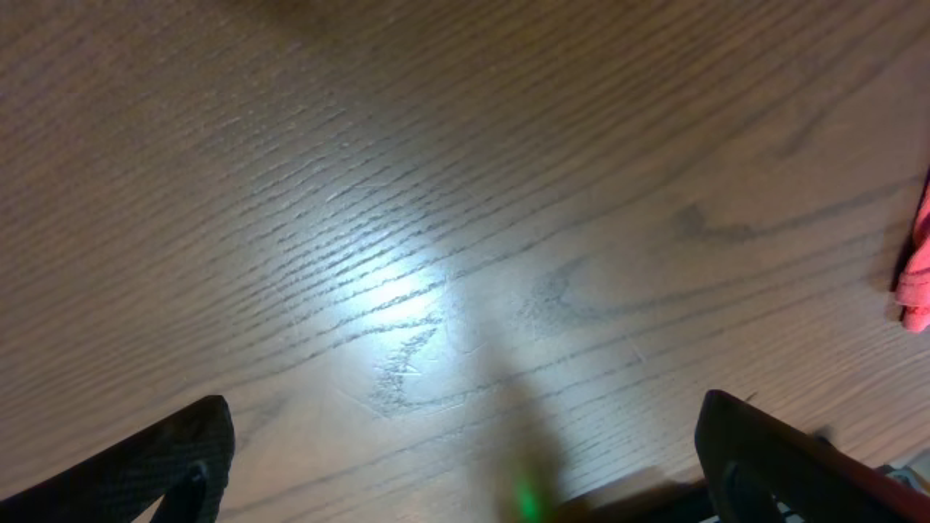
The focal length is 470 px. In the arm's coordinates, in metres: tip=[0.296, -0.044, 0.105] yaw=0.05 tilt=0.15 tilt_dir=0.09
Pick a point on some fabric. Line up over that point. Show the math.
Fabric: pixel (911, 295)
Spot straight below the gripper: (420, 228)
Gap right in the picture: about 0.254 m
Gap up in the picture: about -0.046 m
Picture right, in the arm's axes = (cos(yaw), sin(yaw)) = (cos(0.05), sin(0.05)) = (0.999, 0.050)
Picture up, in the arm's axes = (-sin(yaw), cos(yaw)) = (-0.050, 0.999)
Move = gap right * picture right + gap up * picture up = 0.254 * (0.999, 0.050) + (-0.046) * (-0.050, 0.999) = (0.256, -0.033) m
New position = tip + move = (0.296, -0.044) + (0.256, -0.033) = (0.552, -0.077) m
Length of the move = sqrt(0.256^2 + (-0.033)^2) = 0.258 m
Lined up already (within 0.02 m)? 0.258 >= 0.02, so no
